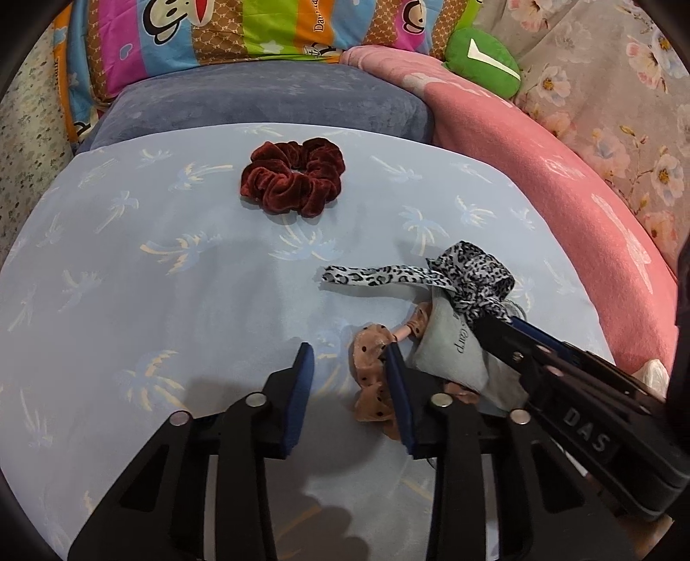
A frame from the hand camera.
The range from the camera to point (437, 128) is 53.2cm.
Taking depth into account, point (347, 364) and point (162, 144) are 29.2cm apart.
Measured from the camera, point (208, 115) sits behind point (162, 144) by 9.2cm.
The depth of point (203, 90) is 30.9cm.
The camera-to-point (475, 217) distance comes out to 22.8cm.
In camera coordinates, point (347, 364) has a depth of 12.7cm.
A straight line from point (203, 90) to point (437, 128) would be 50.8cm long.
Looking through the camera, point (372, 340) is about 12.6cm away.
